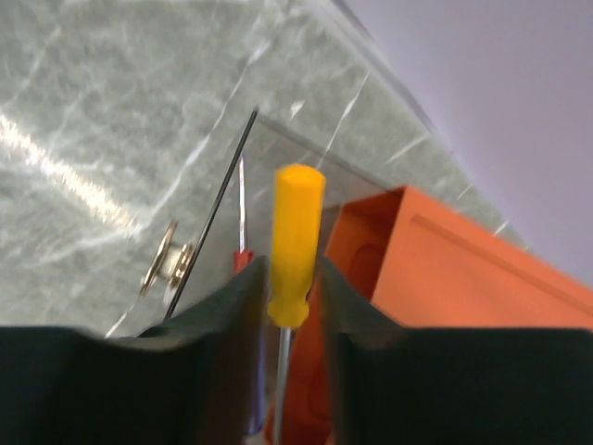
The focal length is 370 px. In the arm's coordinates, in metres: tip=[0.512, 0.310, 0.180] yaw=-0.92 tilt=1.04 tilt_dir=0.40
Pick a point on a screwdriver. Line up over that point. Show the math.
Screwdriver: at (299, 184)
Spot straight below the gripper: (290, 265)
Error right in the image ≈ -0.009 m (measured parallel to the ground, though from here the point appears right of the landing spot)
Error up in the image ≈ 0.027 m
Image right, in the arm's axes = (cos(yaw), sin(yaw)) = (cos(-0.92), sin(-0.92)) = (0.606, -0.796)
Image up, in the arm's axes = (-sin(yaw), cos(yaw)) = (0.796, 0.606)
Move = error right × image right + error up × image up = -0.009 × (0.606, -0.796) + 0.027 × (0.796, 0.606) = (0.016, 0.024) m
New position = tip + move = (0.512, 0.310) + (0.016, 0.024) = (0.528, 0.334) m
Distance to move = √(0.016² + 0.024²) = 0.029 m
Lined up already (within 0.02 m)? 0.029 ≥ 0.02, so no
